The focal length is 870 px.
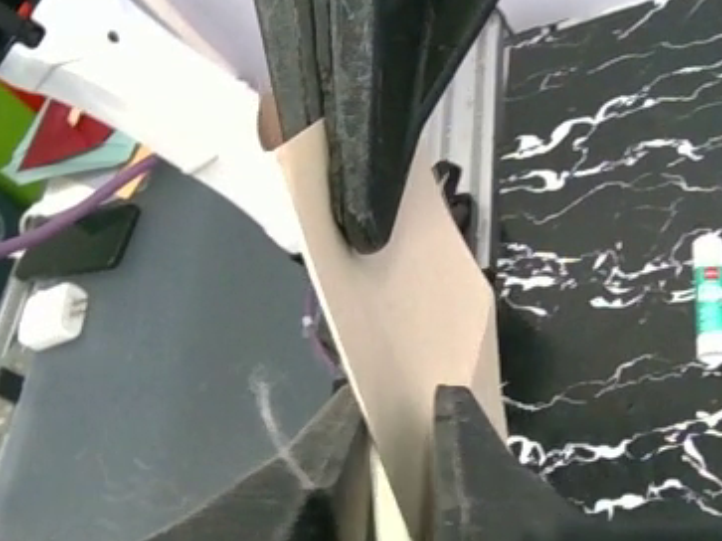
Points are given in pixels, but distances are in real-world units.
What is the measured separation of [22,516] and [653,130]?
623 mm

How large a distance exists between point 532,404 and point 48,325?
0.527 metres

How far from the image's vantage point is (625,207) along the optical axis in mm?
595

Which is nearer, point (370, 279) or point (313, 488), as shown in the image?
point (313, 488)

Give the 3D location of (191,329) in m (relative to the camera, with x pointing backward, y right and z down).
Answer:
(-0.786, -0.148, 0.053)

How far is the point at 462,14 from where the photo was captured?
162mm

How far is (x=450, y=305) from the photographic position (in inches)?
7.16

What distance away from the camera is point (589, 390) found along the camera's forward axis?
0.538 m

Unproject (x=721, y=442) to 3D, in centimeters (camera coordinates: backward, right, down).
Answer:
(-47.5, 20.7, 9.9)

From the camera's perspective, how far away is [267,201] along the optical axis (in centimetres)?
50.2

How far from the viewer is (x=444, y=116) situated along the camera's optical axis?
2.449ft

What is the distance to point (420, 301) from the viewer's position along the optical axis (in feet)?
0.534

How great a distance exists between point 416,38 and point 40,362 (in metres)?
0.817

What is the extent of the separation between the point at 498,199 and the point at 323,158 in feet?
1.790

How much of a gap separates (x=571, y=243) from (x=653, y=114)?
0.118 m

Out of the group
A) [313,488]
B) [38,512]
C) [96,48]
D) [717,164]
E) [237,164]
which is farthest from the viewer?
[38,512]

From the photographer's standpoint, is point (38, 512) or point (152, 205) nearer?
point (38, 512)

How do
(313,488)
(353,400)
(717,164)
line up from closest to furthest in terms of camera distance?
(313,488) < (353,400) < (717,164)

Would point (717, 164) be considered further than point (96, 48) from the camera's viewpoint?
Yes

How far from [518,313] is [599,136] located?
0.156 m

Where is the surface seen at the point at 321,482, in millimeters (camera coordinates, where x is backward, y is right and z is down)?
(-96, -4, 24)

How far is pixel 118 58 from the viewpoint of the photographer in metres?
0.459

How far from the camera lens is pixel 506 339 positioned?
0.593 meters
